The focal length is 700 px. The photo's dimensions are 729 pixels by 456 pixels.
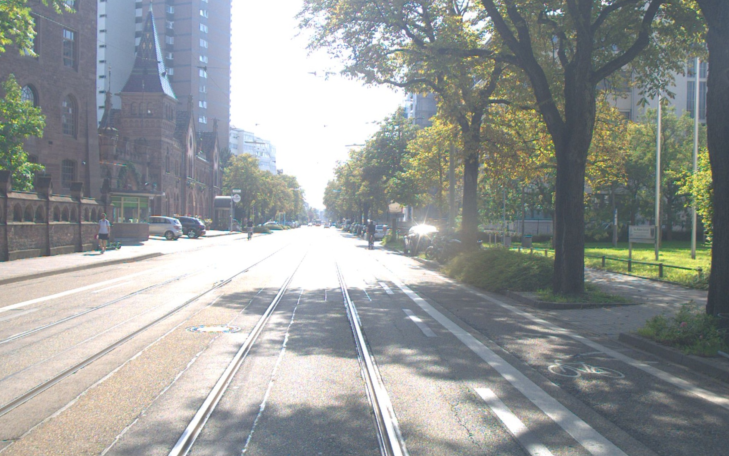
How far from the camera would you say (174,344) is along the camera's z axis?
881 cm

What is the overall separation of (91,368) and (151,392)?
4.50 ft

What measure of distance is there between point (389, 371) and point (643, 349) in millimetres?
4256

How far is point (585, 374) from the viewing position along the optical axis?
7.43 m

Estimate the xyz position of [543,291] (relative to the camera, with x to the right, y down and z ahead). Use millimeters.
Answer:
(4100, 1381, 15854)

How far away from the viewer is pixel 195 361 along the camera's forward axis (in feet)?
25.4

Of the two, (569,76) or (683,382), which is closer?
(683,382)

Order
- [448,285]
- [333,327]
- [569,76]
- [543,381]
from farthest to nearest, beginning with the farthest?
[448,285] > [569,76] > [333,327] > [543,381]

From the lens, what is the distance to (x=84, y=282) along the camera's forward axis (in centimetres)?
1823

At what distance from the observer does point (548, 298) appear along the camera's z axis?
14641 millimetres

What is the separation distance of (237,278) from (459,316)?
923 centimetres

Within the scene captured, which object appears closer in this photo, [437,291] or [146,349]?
[146,349]

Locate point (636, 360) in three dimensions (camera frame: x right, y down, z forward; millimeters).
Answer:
(3369, 1559, 8566)

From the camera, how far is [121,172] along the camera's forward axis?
54.7m

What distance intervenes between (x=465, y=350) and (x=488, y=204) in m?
48.0

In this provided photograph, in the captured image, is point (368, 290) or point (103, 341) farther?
point (368, 290)

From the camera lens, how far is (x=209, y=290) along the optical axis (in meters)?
16.0

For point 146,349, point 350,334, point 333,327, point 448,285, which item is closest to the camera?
point 146,349

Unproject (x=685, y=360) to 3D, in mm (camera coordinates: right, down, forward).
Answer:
(3989, 1561, 8583)

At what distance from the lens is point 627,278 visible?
67.2ft

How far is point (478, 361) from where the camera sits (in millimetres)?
8016

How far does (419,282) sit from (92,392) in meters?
13.9

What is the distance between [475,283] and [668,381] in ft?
41.3
